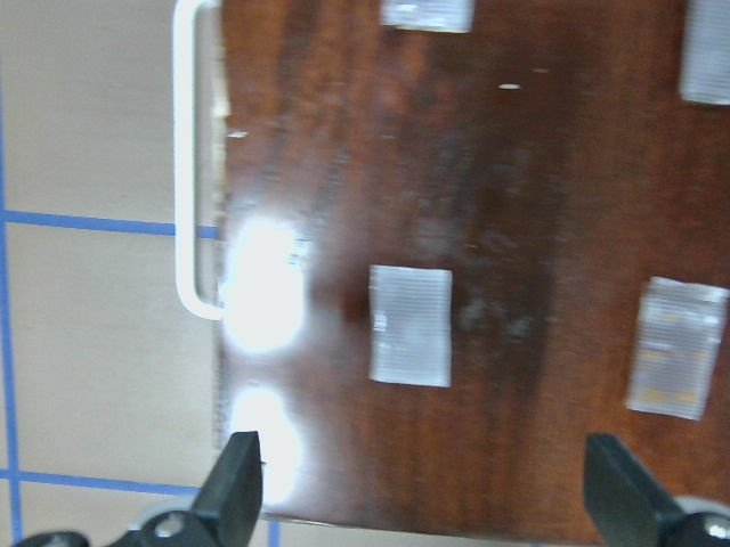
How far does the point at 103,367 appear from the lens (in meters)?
0.465

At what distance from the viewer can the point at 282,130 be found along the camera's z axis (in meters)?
0.219

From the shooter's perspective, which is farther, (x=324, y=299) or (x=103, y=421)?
(x=103, y=421)

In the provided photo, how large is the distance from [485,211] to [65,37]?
380 millimetres

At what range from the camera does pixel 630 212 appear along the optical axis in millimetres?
227

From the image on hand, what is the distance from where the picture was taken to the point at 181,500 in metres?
0.490

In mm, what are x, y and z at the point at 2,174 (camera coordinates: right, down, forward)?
(-306, -80, 436)

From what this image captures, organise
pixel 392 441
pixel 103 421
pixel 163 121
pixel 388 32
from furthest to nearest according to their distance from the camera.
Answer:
pixel 103 421 → pixel 163 121 → pixel 392 441 → pixel 388 32

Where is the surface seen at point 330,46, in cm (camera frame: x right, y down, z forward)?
(-1.8, -9.1, 21.4)

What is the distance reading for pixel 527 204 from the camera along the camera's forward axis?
227 millimetres

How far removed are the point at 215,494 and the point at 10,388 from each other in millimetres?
466

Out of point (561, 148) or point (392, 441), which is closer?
point (561, 148)

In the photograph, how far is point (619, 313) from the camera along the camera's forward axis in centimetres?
23.5

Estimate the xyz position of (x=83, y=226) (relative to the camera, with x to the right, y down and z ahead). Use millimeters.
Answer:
(-242, -38, 443)

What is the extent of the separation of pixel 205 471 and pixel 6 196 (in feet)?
0.952

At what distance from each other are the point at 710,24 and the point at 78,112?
43.0 cm

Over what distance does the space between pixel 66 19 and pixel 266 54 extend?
30.2cm

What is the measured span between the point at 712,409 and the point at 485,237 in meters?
0.132

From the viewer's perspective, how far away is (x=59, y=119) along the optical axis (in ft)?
1.402

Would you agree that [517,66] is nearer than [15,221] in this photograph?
Yes

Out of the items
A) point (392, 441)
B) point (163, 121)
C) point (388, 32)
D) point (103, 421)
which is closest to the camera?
point (388, 32)

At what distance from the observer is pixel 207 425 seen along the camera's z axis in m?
0.473

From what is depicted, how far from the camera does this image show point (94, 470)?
485 mm
